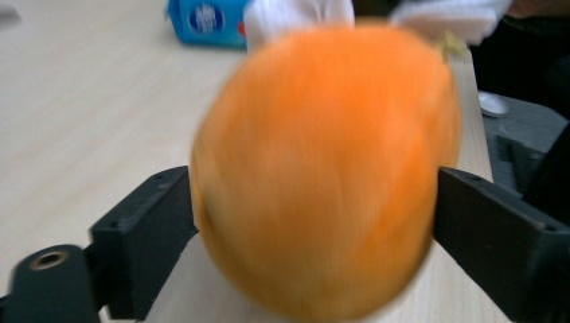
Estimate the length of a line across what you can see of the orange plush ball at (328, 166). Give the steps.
Physical size ≈ 7.7 cm
Edges: (201, 127), (435, 200)
Size in pixels = sqrt((435 - 201)^2 + (200 - 127)^2) = 245 px
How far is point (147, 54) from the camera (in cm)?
29.5
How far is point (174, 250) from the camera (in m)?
0.081
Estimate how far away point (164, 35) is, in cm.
32.3
